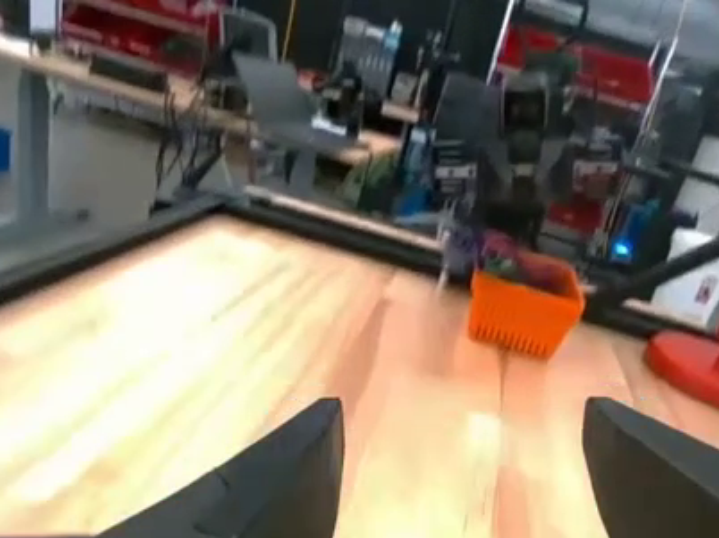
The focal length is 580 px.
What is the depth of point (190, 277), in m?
0.562
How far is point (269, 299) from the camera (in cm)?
56.6
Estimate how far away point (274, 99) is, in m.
1.971
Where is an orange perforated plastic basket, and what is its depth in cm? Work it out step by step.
Pixel: (524, 319)
Endpoints: (473, 289), (579, 316)
Size in the image = sqrt((579 - 473)^2 + (316 - 289)^2) = 109 px
Actual size ≈ 10.7 cm
Distance = focal length * actual size / size in the image = 580 * 10.7 / 109 = 56.9 cm
